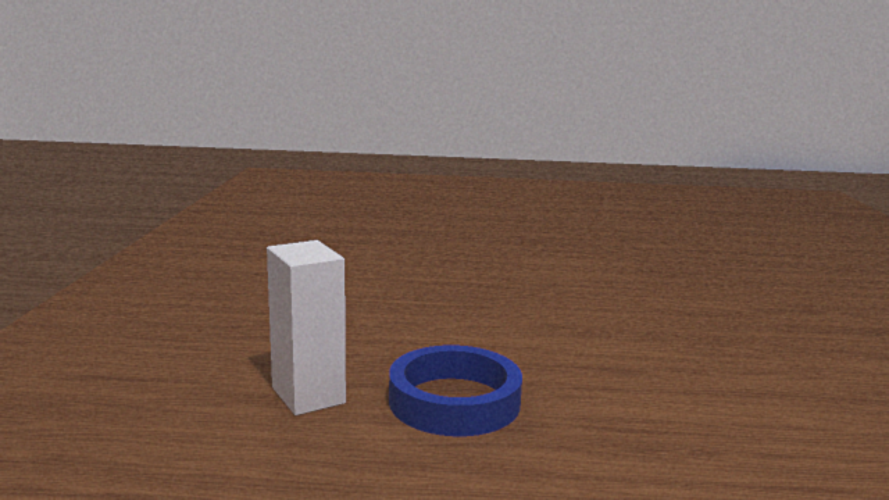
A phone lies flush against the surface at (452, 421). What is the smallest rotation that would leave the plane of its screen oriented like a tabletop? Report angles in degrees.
90°.

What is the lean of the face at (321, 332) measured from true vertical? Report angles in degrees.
0°.

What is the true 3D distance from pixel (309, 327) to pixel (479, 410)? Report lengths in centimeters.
13.1 centimetres.

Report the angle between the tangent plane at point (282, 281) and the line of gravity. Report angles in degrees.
0°.

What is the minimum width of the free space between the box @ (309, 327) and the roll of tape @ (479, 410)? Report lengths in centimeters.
3.2 centimetres.

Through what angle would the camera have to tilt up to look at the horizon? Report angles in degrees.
17°.

